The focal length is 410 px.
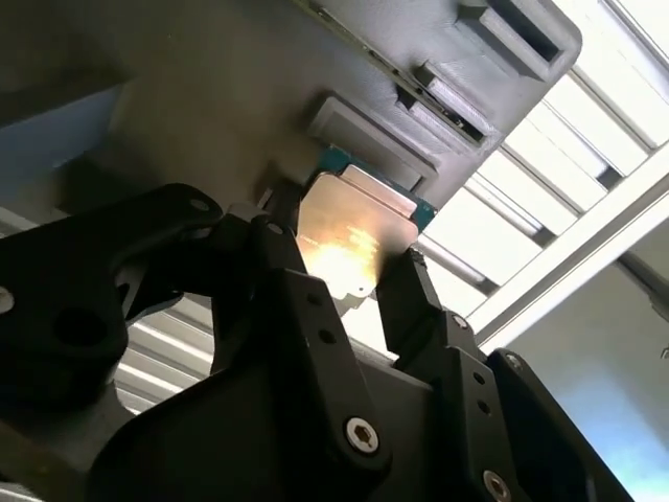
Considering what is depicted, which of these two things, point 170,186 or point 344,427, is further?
point 170,186

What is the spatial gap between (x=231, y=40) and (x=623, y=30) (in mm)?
158

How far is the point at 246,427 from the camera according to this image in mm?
65

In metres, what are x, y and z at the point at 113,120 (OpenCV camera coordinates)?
(-0.094, -0.055, 0.176)

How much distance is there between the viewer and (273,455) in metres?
0.06

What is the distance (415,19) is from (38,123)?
0.13 meters

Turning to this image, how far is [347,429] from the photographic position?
61 millimetres

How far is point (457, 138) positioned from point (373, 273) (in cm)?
6.1

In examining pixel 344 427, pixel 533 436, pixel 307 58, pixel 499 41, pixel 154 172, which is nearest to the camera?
pixel 344 427

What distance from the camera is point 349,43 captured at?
157 millimetres

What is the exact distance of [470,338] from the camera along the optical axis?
11.6 cm

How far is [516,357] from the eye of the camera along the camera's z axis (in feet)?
0.38

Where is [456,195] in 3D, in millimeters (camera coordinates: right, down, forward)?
(60, -27, 203)

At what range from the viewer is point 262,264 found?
0.10 metres

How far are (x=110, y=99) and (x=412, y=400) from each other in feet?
0.51

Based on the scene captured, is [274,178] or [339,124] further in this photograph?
[274,178]

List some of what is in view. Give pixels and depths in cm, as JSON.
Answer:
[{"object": "cpu", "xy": [350, 234], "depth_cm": 14.5}]

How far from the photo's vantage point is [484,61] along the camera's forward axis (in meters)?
0.16
